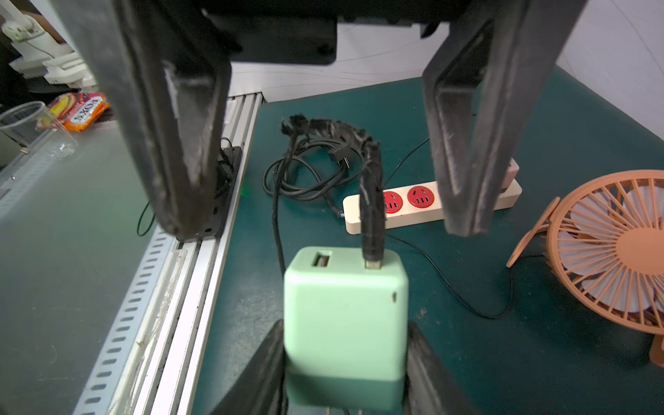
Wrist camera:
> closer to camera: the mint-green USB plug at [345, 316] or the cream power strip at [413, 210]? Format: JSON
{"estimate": "mint-green USB plug"}
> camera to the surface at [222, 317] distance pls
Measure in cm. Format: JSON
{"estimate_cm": 29.6}
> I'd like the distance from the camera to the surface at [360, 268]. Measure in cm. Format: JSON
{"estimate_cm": 7.9}
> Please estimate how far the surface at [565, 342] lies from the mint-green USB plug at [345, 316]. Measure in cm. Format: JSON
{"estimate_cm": 31.7}
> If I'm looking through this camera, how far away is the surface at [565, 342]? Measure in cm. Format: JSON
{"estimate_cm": 25.0}
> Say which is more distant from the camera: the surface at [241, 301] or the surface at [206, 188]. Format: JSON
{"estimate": "surface at [241, 301]"}
